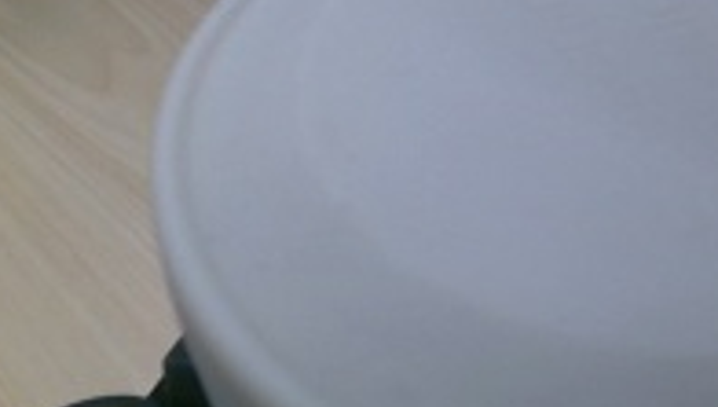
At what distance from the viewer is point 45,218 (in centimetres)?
26.4

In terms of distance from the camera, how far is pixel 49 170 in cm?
28.1

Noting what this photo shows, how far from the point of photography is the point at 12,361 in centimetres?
22.8

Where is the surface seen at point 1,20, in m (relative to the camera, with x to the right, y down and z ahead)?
(-0.143, -0.075, 0.355)

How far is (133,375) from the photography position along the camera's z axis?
21.8 cm

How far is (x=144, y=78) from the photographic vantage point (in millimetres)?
316

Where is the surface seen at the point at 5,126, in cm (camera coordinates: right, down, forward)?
(-12.0, -2.6, 30.1)

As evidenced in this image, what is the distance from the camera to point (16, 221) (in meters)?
0.265

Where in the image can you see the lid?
[668, 185]

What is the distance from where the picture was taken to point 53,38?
34.1 cm

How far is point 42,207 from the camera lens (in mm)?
268
